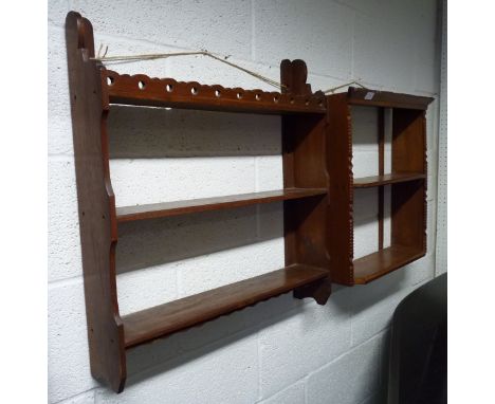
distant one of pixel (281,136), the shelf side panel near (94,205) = Pixel (281,136).
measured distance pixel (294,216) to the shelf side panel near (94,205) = 58 cm.
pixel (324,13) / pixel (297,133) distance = 36 cm.
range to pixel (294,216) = 160 cm.
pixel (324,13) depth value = 170 cm.
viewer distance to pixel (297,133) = 157 cm.
